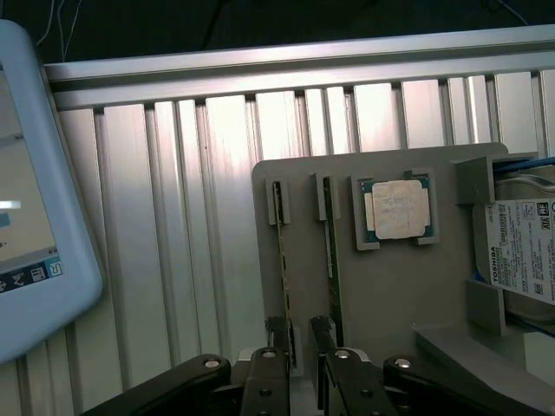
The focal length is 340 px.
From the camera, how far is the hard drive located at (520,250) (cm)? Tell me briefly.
It's 21.6 centimetres away.
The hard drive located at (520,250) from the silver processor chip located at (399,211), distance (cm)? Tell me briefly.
I'd say 7.9 centimetres.
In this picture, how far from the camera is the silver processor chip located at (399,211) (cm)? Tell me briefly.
25.5 centimetres or so.
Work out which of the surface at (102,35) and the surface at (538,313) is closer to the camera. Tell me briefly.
The surface at (538,313) is nearer the lens.
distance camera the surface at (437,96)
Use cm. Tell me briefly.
About 27.9 centimetres from the camera.
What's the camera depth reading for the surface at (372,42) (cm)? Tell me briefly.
It's about 27.7 centimetres away.
